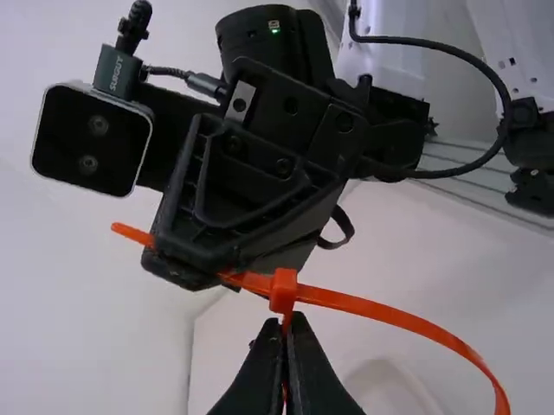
Q1. Check whether the distance from the camera to the spot at (121, 367) is below 19 inches.
A1. no

Q2. Please report the distance between the lens and the spot at (169, 124). (in inches)
A2. 6.6 inches

Q3. What's the camera's distance to the spot at (518, 161)? (in inches)
A3. 14.8 inches

